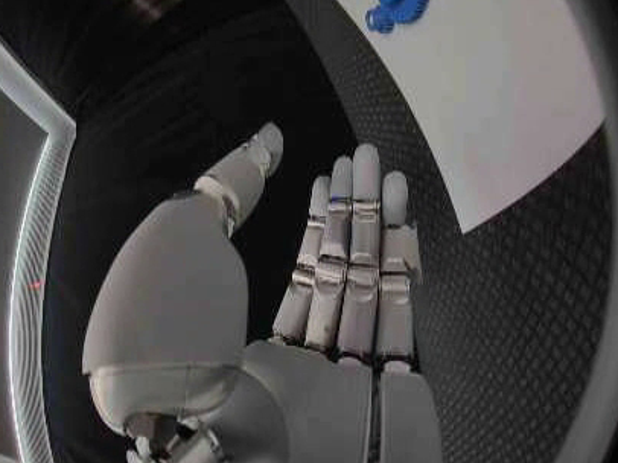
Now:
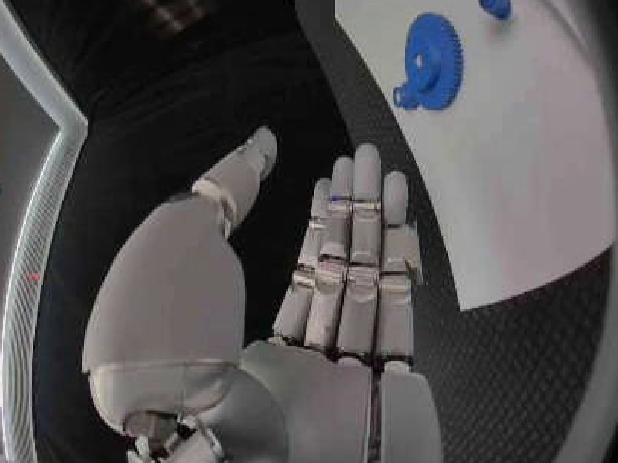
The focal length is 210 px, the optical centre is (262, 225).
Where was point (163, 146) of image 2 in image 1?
[151, 135]
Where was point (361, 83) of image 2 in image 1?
[338, 27]
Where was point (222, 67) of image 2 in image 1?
[205, 48]
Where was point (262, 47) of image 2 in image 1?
[244, 23]
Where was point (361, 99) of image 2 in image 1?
[339, 44]
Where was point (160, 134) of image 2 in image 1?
[147, 124]
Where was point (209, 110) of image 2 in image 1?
[194, 92]
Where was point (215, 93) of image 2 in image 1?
[199, 75]
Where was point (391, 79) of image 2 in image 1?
[364, 8]
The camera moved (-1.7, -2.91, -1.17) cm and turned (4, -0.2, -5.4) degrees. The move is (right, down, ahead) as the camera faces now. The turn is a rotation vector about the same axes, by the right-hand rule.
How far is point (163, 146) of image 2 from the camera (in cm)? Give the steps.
Same point in image 1: (151, 135)
Lens distortion: too large to triangulate
Estimated depth ≈ 103.7 cm
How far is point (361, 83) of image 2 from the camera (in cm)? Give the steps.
Same point in image 1: (338, 27)
Lens distortion: too large to triangulate
Estimated depth ≈ 25.8 cm
